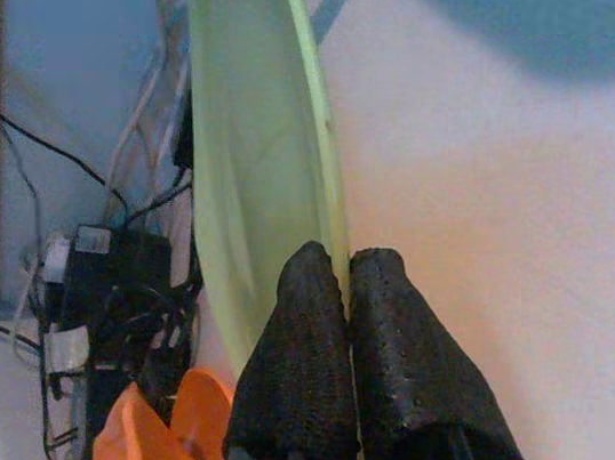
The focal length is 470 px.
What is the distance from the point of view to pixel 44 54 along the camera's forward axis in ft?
1.385

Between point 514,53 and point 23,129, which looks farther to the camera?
point 23,129

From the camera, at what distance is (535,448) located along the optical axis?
0.102 meters

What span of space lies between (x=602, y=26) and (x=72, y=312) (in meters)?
0.533

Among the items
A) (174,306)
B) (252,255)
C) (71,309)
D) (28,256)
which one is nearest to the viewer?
(252,255)

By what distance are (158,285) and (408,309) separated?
1.552 feet

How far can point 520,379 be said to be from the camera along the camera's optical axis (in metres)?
0.108

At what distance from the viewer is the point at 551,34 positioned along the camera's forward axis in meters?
0.116

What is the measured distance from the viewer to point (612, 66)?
101mm

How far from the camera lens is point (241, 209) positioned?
0.634 ft

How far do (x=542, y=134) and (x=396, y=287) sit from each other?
0.213 ft

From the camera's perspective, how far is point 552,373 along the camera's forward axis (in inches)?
4.00

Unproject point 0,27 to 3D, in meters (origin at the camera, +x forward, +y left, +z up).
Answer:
(0.401, 0.270, 0.178)

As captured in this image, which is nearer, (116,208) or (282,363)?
(282,363)

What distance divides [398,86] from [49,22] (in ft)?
1.232

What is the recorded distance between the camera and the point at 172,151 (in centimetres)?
46.7

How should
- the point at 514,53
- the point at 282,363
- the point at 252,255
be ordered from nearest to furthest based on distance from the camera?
1. the point at 282,363
2. the point at 514,53
3. the point at 252,255

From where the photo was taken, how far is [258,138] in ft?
0.576

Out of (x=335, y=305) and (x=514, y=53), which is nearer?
(x=335, y=305)

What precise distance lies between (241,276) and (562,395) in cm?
13.4

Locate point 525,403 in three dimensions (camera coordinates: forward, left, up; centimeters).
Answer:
(10.6, -5.1, -4.1)

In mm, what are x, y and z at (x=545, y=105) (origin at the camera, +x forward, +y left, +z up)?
(114, -59, 31)

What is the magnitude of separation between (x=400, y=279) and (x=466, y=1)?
0.358 feet
